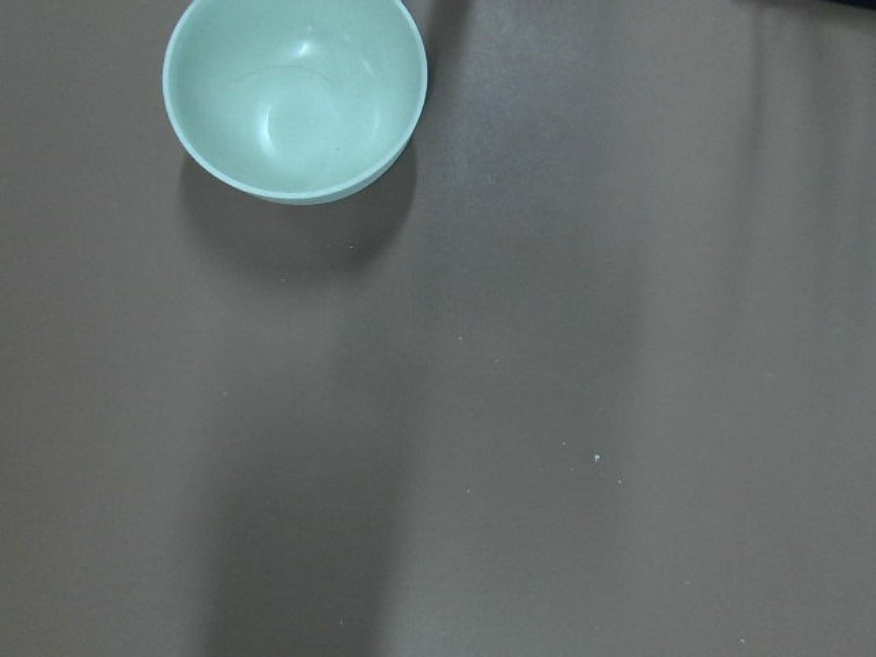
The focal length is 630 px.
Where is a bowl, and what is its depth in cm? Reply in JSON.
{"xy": [293, 96], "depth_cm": 37.6}
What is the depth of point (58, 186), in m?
0.37
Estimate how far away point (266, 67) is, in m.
0.37
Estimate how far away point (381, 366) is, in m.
0.36
